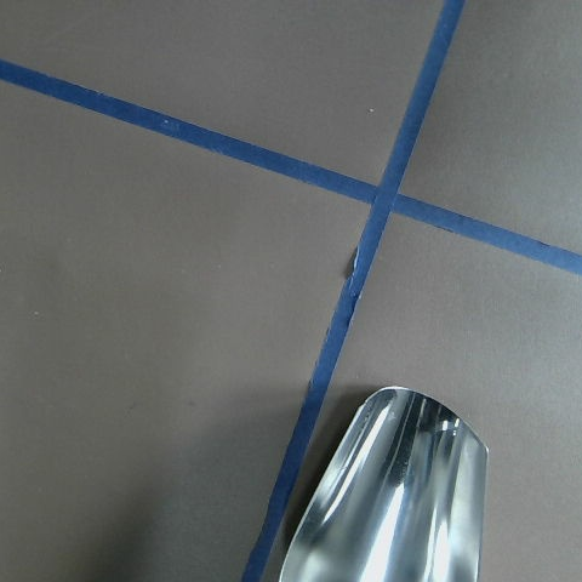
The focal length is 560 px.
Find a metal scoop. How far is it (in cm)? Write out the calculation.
Location: (395, 508)
Edge pixels: (320, 482), (484, 494)
Size in pixels = √((484 − 320)² + (494 − 482)²) = 164 px
True size ≈ 8.6 cm
Depth = focal length × true size / size in pixels = 560 × 8.6 / 164 = 29.4 cm
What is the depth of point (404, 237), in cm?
30.2
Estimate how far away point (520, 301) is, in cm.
30.4
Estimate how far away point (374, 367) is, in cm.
30.6
